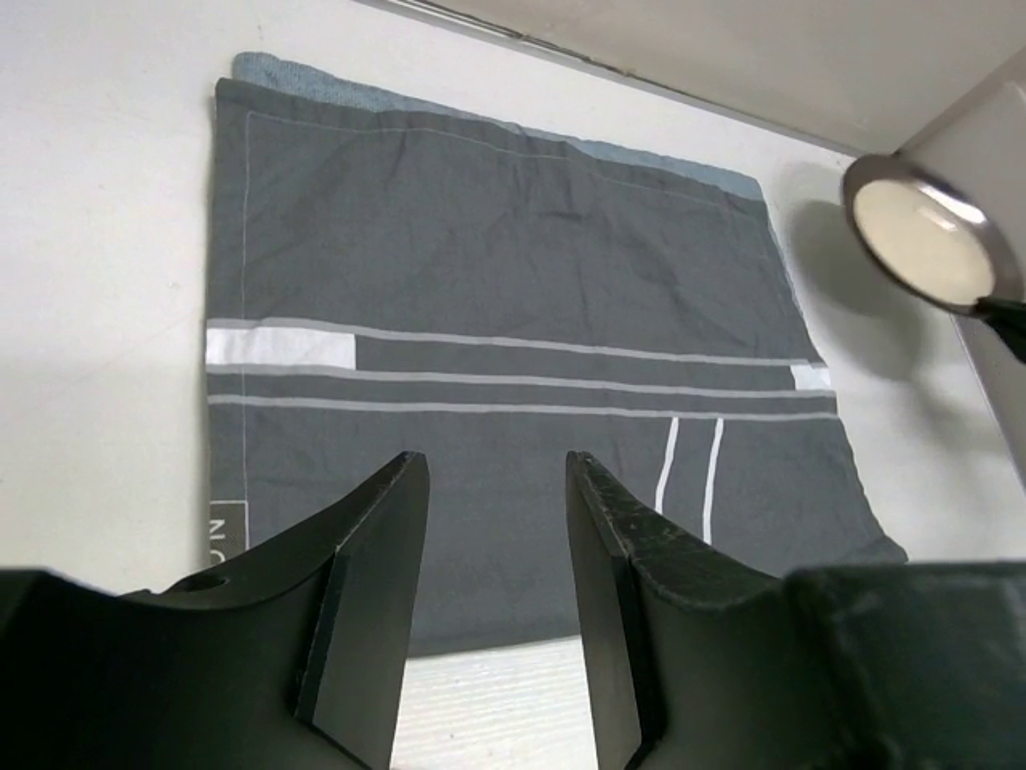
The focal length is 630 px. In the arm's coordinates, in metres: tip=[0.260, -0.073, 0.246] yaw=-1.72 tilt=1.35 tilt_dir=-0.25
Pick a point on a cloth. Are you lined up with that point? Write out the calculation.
Cloth: pixel (489, 297)
Spot straight below the gripper: (328, 591)
Gap right in the picture ≈ 0.092 m
Gap up in the picture ≈ 0.216 m
Picture right, in the arm's axes = (cos(yaw), sin(yaw)) = (cos(-1.72), sin(-1.72)) = (-0.149, -0.989)
Picture up, in the arm's axes = (-sin(yaw), cos(yaw)) = (0.989, -0.149)
Move = gap right · picture right + gap up · picture up = 0.092 · (-0.149, -0.989) + 0.216 · (0.989, -0.149) = (0.200, -0.123) m
Target = tip + move = (0.260, -0.073) + (0.200, -0.123) = (0.460, -0.196) m
Distance to move = √(0.200² + (-0.123)²) = 0.235 m
Lined up (within 0.02 m)? 0.235 ≥ 0.02, so no
